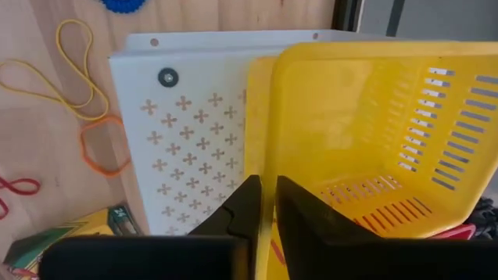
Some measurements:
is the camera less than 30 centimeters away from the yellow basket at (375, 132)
Yep.

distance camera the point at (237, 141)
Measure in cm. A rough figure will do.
14

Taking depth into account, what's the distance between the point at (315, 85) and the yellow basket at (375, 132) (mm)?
71

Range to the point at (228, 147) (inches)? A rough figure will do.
6

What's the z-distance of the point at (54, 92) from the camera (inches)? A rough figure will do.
9

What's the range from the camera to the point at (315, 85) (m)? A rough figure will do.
0.16

